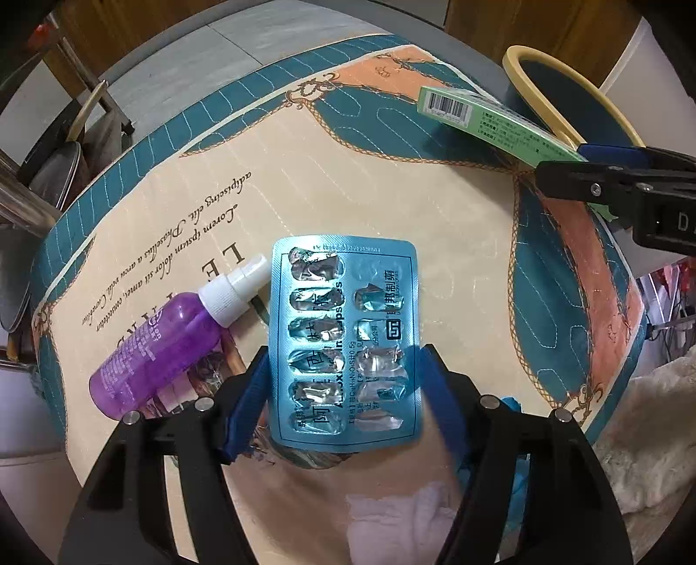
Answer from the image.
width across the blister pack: 6.4 centimeters.
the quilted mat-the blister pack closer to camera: The blister pack.
